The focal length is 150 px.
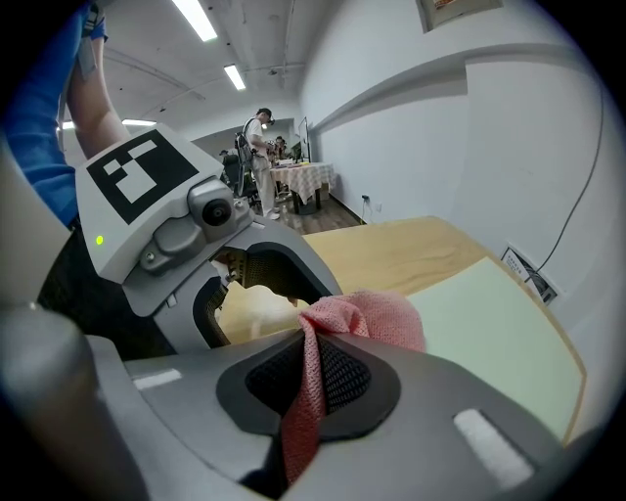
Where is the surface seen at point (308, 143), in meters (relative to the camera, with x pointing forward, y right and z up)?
(2.765, -0.074, 2.412)

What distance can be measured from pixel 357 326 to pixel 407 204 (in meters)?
1.265

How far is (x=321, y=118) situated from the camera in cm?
198.6

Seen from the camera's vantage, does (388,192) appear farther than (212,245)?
Yes

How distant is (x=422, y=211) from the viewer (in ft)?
2.961

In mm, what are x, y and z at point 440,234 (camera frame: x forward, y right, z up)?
(316, 340, 52)

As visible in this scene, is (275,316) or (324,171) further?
(324,171)

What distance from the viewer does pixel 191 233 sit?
0.228ft

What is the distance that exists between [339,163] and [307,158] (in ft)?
4.541

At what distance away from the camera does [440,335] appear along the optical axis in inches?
3.74

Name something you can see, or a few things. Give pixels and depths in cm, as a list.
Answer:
- pink cloth [366,312]: 11.2 cm

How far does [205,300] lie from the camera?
7.3cm

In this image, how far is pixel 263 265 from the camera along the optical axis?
0.395ft

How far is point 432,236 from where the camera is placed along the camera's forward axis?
0.313 m

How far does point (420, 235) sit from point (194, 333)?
433 millimetres

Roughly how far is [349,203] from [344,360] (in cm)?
231.2

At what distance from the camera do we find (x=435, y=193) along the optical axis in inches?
29.20

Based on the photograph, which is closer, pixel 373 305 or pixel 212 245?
pixel 212 245
